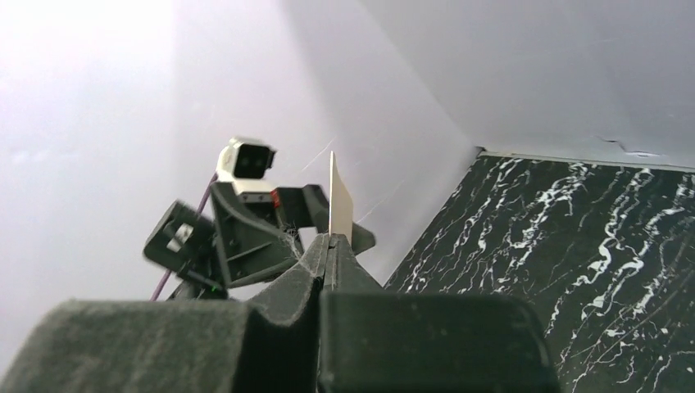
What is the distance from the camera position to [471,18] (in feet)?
2.074

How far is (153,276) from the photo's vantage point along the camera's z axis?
69.6 cm

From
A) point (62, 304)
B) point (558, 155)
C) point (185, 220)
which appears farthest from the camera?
point (558, 155)

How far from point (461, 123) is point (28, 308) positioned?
0.990 metres

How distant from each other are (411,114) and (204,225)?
0.625 m

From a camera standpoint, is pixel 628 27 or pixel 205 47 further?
pixel 205 47

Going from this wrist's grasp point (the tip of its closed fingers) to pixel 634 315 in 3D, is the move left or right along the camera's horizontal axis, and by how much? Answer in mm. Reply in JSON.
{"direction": "right", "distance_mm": 396}

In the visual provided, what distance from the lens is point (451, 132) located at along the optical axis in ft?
3.079

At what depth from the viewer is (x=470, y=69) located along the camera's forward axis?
2.437 feet

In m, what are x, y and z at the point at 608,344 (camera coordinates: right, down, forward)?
(0.353, 0.196, 0.476)

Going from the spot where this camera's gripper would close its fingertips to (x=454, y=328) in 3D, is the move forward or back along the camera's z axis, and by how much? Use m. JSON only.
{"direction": "back", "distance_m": 0.117}

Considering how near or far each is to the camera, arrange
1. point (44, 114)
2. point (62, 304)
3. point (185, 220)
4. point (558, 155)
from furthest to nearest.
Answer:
point (558, 155)
point (62, 304)
point (44, 114)
point (185, 220)

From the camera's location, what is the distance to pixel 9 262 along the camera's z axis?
599mm

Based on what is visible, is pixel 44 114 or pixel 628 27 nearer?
pixel 628 27

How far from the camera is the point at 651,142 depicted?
58.2 cm

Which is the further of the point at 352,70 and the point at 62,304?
the point at 352,70

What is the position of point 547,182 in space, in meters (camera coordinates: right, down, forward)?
(0.408, -0.037, 0.720)

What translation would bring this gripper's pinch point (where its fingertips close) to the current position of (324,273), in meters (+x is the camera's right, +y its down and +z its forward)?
(0.001, 0.003, -0.051)

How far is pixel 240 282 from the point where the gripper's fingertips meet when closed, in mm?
184

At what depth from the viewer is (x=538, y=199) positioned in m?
0.710

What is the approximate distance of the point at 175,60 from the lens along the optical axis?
25.60 inches

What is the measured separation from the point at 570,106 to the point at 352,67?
441 millimetres

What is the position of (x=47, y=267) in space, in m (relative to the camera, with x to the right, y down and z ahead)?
(-0.532, 0.119, 0.621)

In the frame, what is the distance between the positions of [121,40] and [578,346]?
877 mm

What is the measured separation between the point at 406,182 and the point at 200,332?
0.889m

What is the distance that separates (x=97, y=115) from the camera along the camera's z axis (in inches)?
24.27

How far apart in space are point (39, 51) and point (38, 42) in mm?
12
